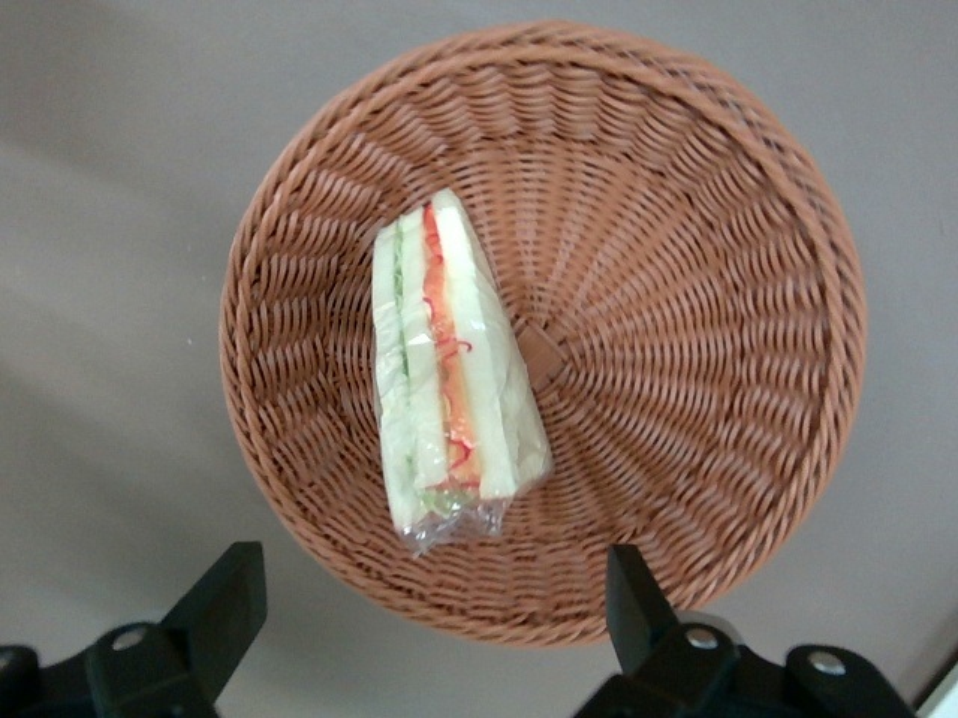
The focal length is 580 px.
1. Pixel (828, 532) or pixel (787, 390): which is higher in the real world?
pixel (787, 390)
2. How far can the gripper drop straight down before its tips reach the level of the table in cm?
16.7 cm
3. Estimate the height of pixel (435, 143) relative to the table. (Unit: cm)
2.3 cm
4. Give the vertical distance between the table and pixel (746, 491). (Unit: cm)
4.2 cm
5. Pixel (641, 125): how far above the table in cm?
3.5 cm
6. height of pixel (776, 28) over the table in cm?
0.0 cm
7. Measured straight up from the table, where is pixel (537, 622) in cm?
5.2 cm
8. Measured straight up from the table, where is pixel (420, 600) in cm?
5.1 cm
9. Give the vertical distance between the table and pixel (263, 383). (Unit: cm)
4.3 cm
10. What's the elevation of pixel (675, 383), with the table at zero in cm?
2.0 cm
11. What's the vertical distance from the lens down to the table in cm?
31.1 cm
